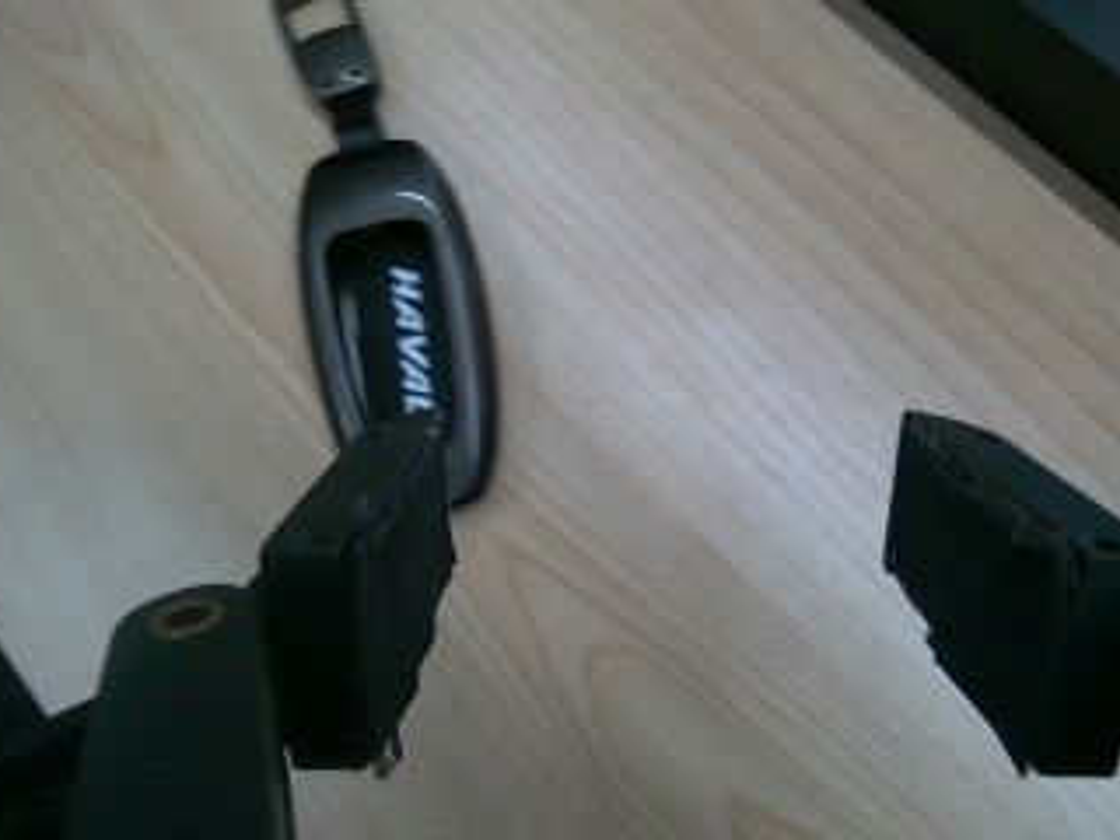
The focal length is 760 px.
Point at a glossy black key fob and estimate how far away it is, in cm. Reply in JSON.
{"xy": [390, 278], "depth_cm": 17.2}
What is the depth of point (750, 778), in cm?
16.2
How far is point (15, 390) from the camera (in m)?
0.18
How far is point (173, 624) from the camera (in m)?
0.07
